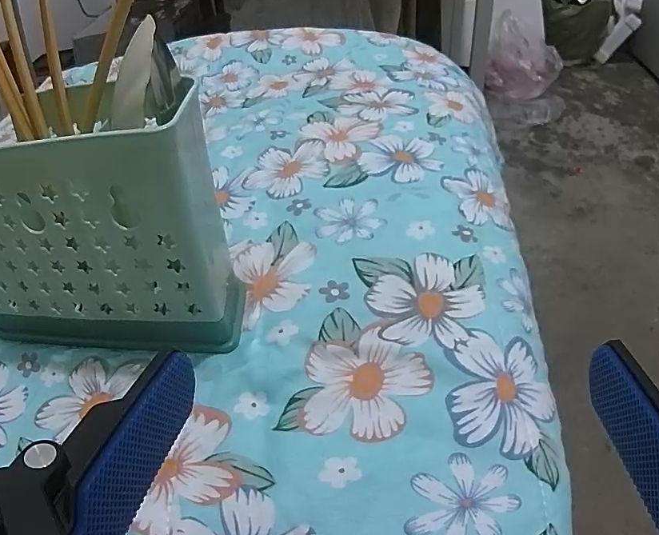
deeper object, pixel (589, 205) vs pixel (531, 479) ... pixel (589, 205)
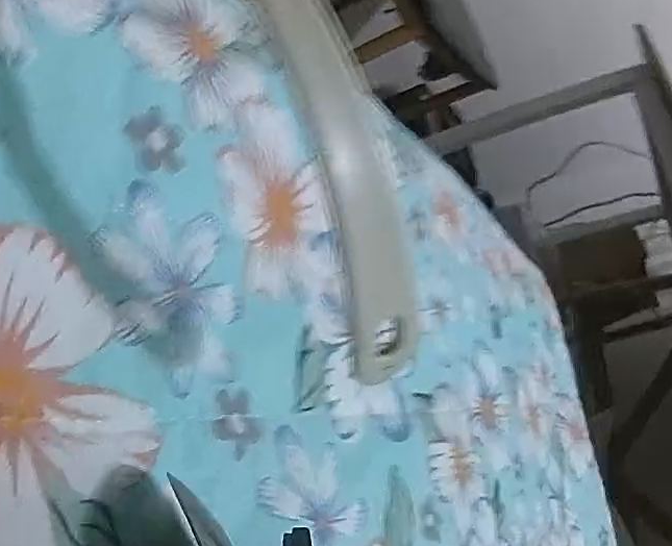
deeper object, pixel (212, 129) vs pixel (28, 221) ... pixel (212, 129)
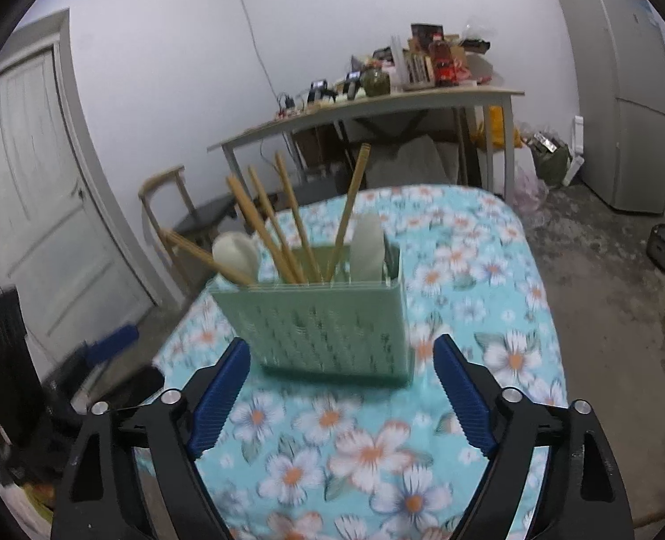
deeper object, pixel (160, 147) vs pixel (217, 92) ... pixel (217, 92)
